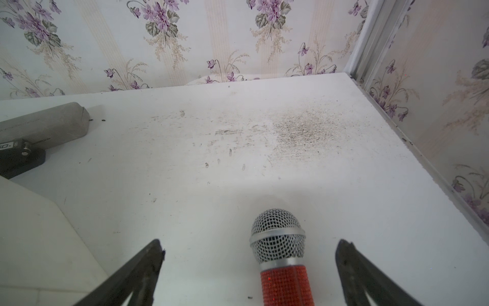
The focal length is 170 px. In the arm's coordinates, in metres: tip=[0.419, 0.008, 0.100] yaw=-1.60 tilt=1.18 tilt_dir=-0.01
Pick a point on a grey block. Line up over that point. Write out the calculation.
Grey block: pixel (44, 122)
Spot straight below the gripper: (251, 276)
Gap right in the picture ≈ -0.330 m
Gap up in the picture ≈ 0.187 m
Picture right, in the arm's axes = (cos(yaw), sin(yaw)) = (cos(-1.60), sin(-1.60)) = (-0.029, -1.000)
Picture up, in the arm's axes = (-sin(yaw), cos(yaw)) = (1.000, -0.029)
Move = gap right × picture right + gap up × picture up = -0.330 × (-0.029, -1.000) + 0.187 × (1.000, -0.029) = (0.197, 0.325) m
Target = tip + move = (0.419, 0.008) + (0.197, 0.325) = (0.616, 0.333) m
Distance to move = √(0.197² + 0.325²) = 0.380 m
Already lined up (within 0.02 m)? 0.380 ≥ 0.02, so no
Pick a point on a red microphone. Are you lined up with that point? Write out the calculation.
Red microphone: pixel (286, 286)
Spot straight below the gripper: (251, 276)
Gap right in the picture ≈ 0.026 m
Gap up in the picture ≈ -0.010 m
Picture right, in the arm's axes = (cos(yaw), sin(yaw)) = (cos(-1.60), sin(-1.60)) = (-0.029, -1.000)
Picture up, in the arm's axes = (-sin(yaw), cos(yaw)) = (1.000, -0.029)
Move = gap right × picture right + gap up × picture up = 0.026 × (-0.029, -1.000) + (-0.010) × (1.000, -0.029) = (-0.011, -0.026) m
Target = tip + move = (0.419, 0.008) + (-0.011, -0.026) = (0.408, -0.018) m
Distance to move = √((-0.011)² + (-0.026)²) = 0.028 m
Lined up (within 0.02 m)? 0.028 ≥ 0.02, so no
